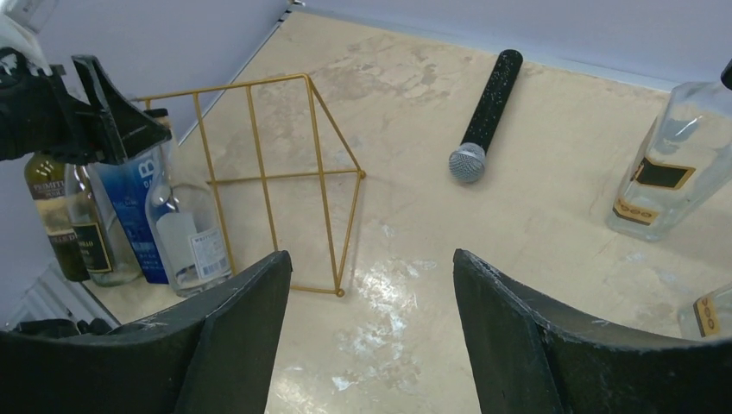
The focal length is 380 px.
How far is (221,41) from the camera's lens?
0.809 meters

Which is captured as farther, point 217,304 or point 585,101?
point 585,101

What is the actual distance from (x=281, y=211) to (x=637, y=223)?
1.599 ft

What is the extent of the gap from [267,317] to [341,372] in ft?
1.296

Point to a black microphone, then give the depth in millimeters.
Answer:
(483, 116), 537 millimeters

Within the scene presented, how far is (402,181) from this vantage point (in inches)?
22.52

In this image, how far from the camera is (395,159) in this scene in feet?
1.947

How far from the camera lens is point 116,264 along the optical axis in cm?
57.1

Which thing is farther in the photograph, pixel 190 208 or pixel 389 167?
pixel 389 167

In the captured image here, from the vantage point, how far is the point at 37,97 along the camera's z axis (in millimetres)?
320

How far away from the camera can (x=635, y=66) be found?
0.543 metres

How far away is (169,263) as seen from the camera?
525 mm

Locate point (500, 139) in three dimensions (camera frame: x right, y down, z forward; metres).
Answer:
(0.189, -0.108, 0.555)

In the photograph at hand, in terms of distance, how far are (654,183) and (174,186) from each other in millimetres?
550

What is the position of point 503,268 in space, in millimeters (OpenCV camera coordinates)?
(166, 72, 475)

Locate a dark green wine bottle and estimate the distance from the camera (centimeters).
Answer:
[52, 198], 56.5 centimeters

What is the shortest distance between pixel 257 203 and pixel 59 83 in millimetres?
333

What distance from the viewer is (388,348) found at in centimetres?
47.5

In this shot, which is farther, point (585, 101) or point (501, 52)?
point (501, 52)
